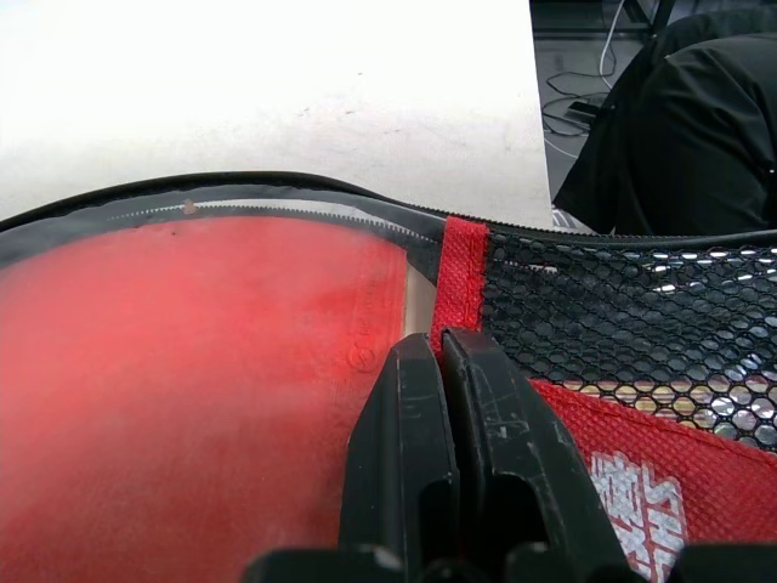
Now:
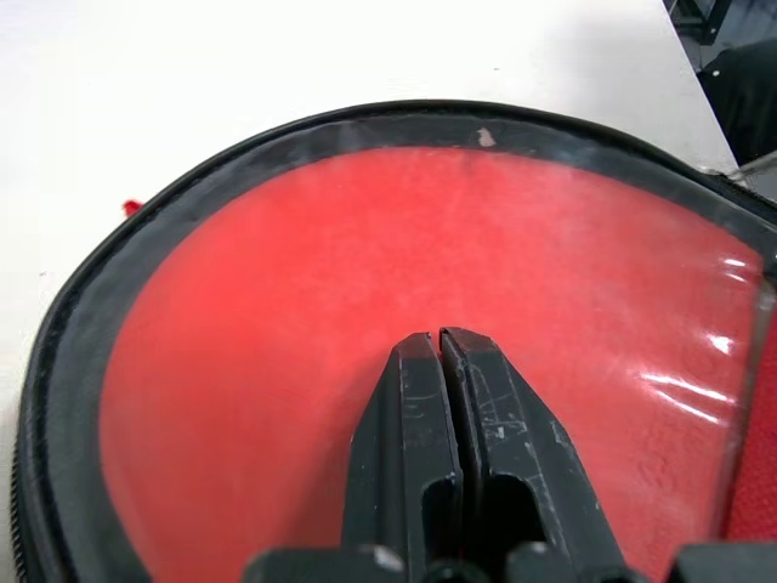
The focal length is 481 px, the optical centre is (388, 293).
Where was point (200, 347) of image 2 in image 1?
[6, 337]
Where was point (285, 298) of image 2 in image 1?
[95, 291]
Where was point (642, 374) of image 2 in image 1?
hidden
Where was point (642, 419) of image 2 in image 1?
hidden
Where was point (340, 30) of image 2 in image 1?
[224, 45]
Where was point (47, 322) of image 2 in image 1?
out of view
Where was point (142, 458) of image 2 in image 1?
out of view
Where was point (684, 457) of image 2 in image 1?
hidden
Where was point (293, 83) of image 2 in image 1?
[169, 96]
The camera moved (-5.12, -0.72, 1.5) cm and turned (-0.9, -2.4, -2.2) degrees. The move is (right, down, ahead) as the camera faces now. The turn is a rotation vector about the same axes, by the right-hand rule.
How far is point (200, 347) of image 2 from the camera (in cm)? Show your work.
Same point in image 1: (6, 337)
Lens distortion: small
With the camera's turn undone = (6, 337) rotated by (0.9, 2.4, 2.2) degrees = (37, 314)
Disparity in x = 37 − 200 = -163 px
Pixels from centre = 37 − 388 = -351 px
Depth = (focal length × move right − pixels from centre × move ahead) ÷ disparity = (481 × (-5.12) − (-351) × 1.5) ÷ (-163) = (-2462.72 − (-526.5)) ÷ (-163) = -1936.22 ÷ (-163) = 11.9 cm
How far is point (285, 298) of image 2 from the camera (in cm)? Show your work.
Same point in image 1: (95, 291)
Lens distortion: small
With the camera's turn undone = (95, 291) rotated by (0.9, 2.4, 2.2) degrees = (122, 273)
Disparity in x = 122 − 285 = -163 px
Pixels from centre = 122 − 388 = -266 px
Depth = (focal length × move right − pixels from centre × move ahead) ÷ disparity = (481 × (-5.12) − (-266) × 1.5) ÷ (-163) = (-2462.72 − (-399)) ÷ (-163) = -2063.72 ÷ (-163) = 12.7 cm
